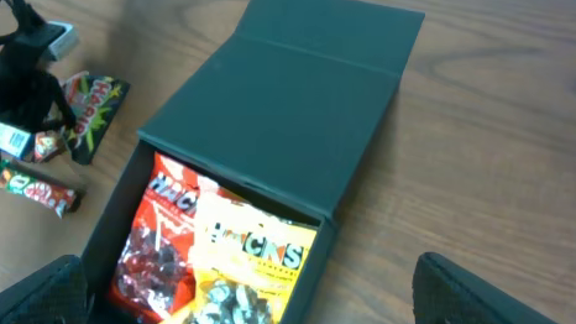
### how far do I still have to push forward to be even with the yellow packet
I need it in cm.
21.1 centimeters

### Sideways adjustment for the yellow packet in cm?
Right by 0.4 centimeters

